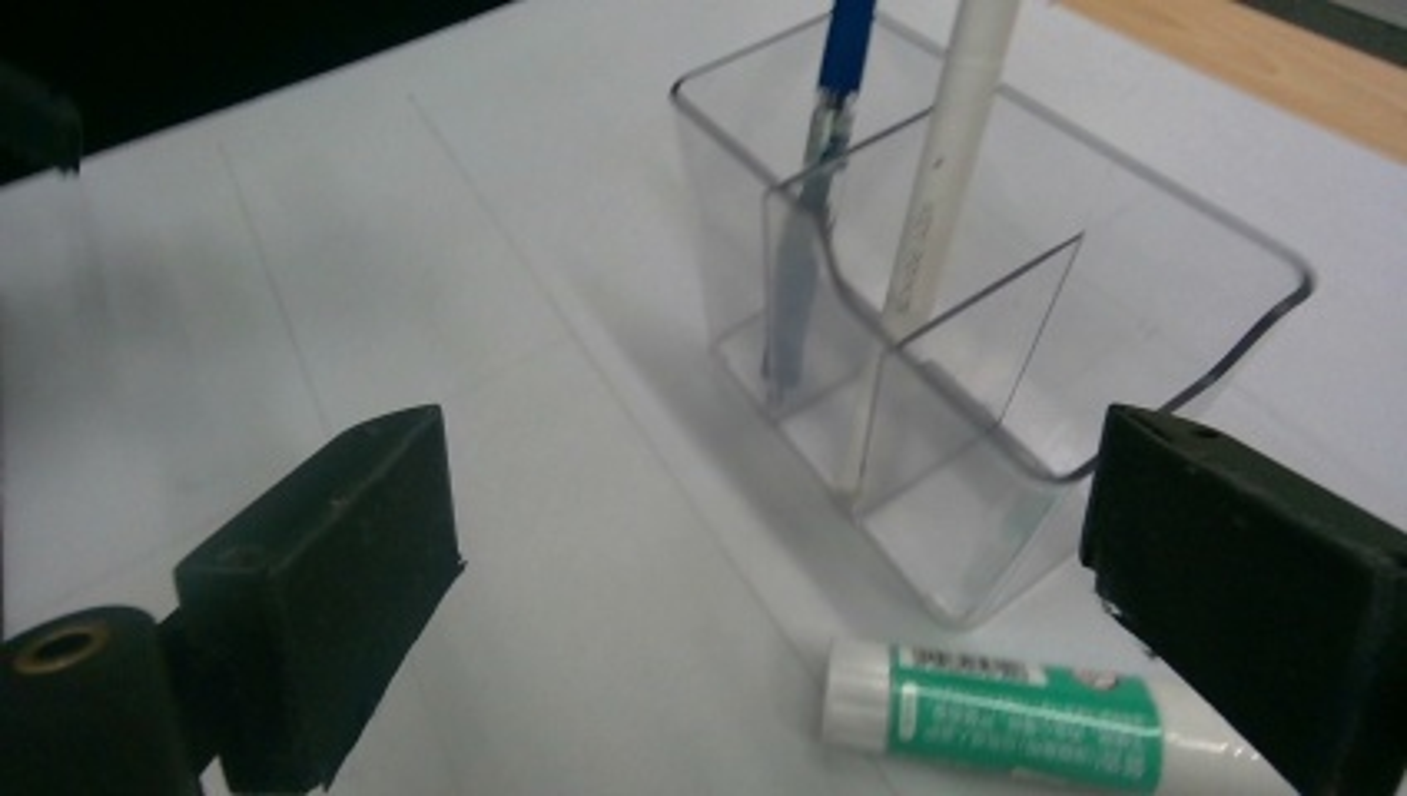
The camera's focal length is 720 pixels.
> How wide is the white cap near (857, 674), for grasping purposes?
Close to 1.4 cm.
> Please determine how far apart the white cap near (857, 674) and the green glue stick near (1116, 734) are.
I get 5.5 cm.
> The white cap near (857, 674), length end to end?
It comes to about 2.2 cm.
